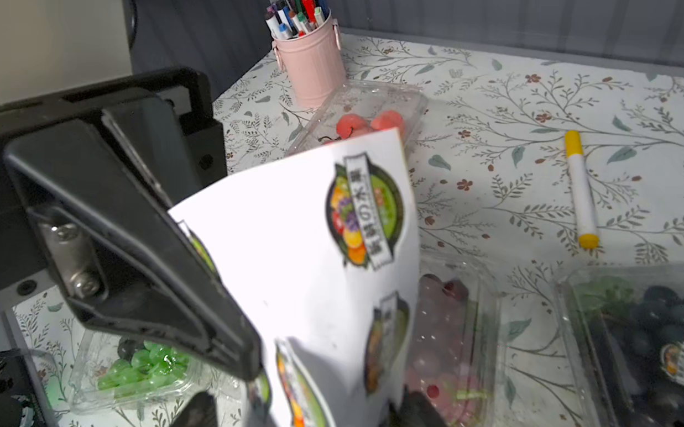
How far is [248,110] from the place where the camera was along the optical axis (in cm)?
66.2

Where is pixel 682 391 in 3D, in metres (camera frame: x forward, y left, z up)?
(0.236, -0.195, -0.095)

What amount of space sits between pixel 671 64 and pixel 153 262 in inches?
25.22

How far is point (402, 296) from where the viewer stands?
73 millimetres

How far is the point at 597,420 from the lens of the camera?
253 mm

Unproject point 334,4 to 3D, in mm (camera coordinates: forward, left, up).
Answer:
(762, 18, 407)

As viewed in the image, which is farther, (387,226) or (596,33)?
(596,33)

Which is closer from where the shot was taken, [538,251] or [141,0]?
[538,251]

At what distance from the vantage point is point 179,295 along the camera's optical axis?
8.6 cm

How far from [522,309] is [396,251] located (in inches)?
12.73

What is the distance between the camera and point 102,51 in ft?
0.370

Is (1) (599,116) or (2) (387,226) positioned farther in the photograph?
(1) (599,116)

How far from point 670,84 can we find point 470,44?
10.75 inches

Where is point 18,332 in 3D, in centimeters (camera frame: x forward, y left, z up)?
(47.5, 44.1, -15.0)

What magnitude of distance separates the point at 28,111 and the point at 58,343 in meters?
0.483

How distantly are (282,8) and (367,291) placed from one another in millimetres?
537

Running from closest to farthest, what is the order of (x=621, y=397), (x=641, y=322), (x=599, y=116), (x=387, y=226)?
(x=387, y=226) < (x=621, y=397) < (x=641, y=322) < (x=599, y=116)

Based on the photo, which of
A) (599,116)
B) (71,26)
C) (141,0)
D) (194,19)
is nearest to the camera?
(71,26)

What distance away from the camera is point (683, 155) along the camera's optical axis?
1.325ft

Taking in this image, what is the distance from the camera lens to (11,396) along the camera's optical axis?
387 millimetres

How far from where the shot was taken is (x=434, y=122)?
1.713 ft

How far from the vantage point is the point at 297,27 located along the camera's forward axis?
521 mm

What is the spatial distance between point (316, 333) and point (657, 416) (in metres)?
0.260
